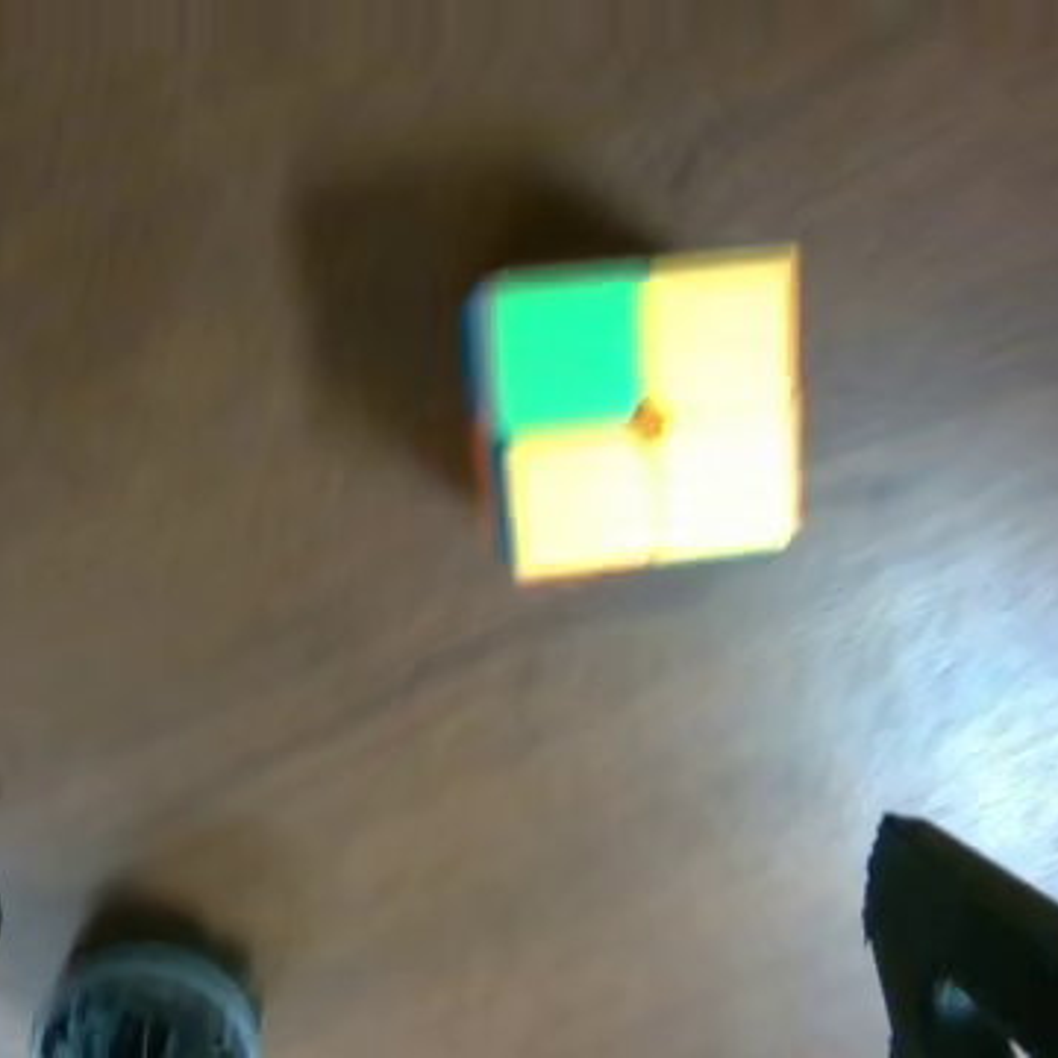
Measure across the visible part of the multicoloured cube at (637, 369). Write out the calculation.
Actual size ≈ 5.0 cm
Edges: (628, 262), (655, 561)
Size in pixels = √((655 - 628)² + (561 - 262)²) = 300 px
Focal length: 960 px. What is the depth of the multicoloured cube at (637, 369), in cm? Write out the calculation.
Distance = focal length · actual size / size in pixels = 960 · 5.0 / 300 = 16.0 cm
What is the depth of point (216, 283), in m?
0.200
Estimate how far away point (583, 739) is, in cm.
22.7
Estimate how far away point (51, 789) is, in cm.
22.6
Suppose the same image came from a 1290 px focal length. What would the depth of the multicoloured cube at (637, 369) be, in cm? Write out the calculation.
Distance = focal length · actual size / size in pixels = 1290 · 5.0 / 300 = 21.5 cm
